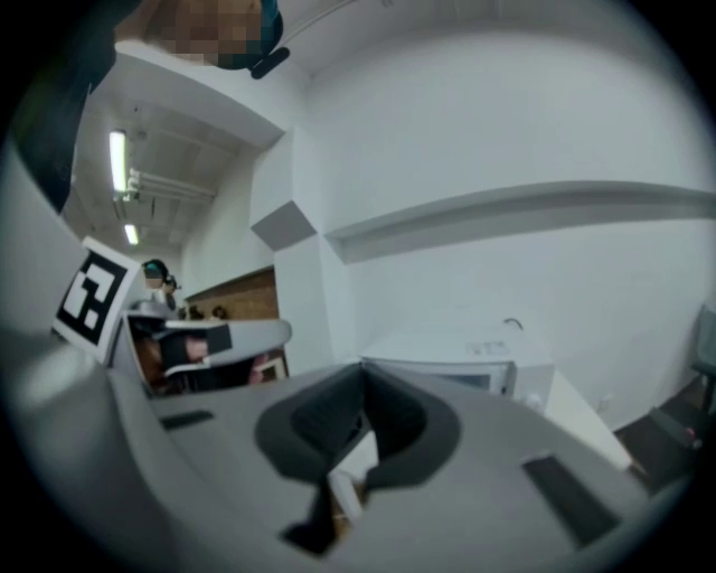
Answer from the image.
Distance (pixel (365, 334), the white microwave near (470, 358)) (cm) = 65.6
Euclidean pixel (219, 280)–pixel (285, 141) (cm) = 172.6
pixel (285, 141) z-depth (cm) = 72.8
